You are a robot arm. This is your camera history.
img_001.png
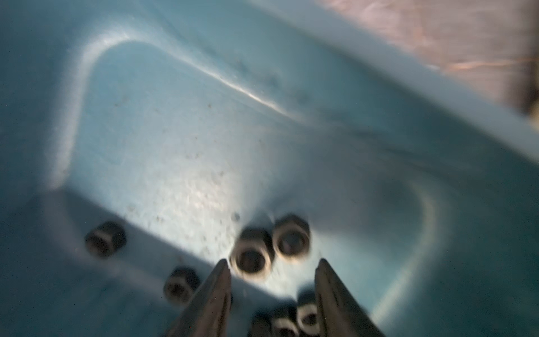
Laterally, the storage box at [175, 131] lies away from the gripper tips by 5.3 centimeters to the left.
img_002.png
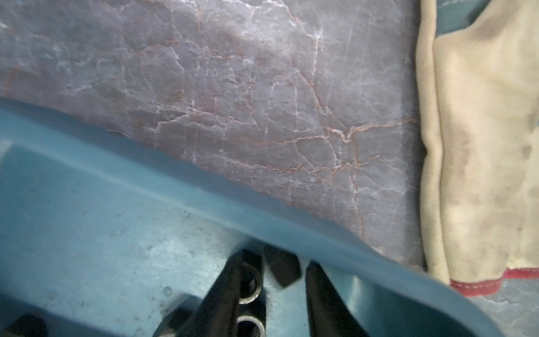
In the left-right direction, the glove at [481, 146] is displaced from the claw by 10.4 centimeters to the right.
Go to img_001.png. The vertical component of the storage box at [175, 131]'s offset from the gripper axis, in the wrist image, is 5.7 centimeters up.
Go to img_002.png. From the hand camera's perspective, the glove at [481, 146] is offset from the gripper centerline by 5.4 centimeters up.
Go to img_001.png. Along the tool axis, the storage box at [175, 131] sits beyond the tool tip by 3.7 centimeters.
